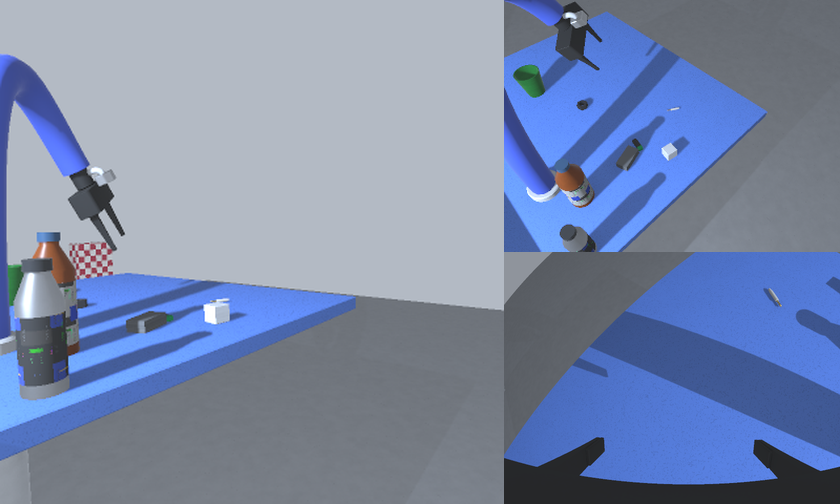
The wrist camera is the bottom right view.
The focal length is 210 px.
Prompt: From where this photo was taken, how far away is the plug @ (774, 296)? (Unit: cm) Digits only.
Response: 31.5

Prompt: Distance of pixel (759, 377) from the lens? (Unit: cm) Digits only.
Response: 28.2

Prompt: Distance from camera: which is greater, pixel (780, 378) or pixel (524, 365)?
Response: pixel (524, 365)

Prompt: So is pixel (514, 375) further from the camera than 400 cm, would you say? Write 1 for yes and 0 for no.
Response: 0

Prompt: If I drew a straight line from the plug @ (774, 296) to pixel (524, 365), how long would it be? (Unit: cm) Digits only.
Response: 239.7

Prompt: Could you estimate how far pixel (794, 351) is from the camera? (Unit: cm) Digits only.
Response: 27.7

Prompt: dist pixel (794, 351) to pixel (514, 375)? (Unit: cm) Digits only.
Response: 257.1

